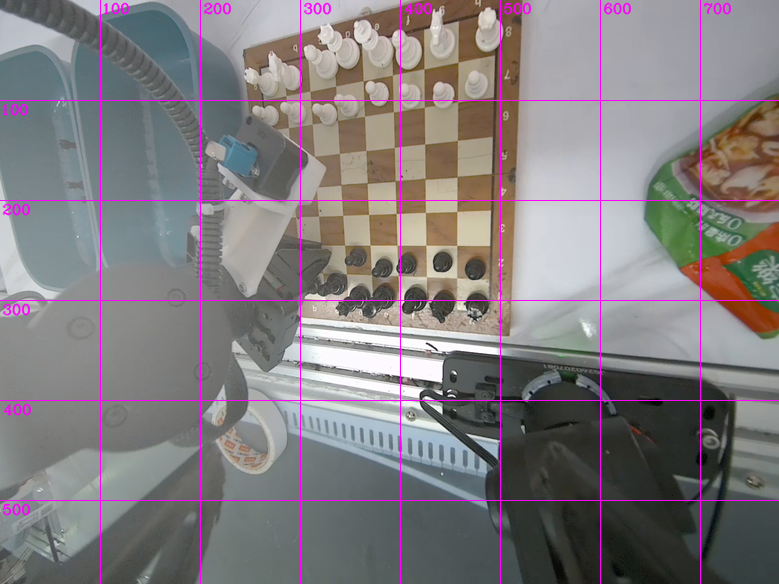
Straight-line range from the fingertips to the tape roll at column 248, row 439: 16 in.
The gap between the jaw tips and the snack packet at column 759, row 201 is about 11 in.
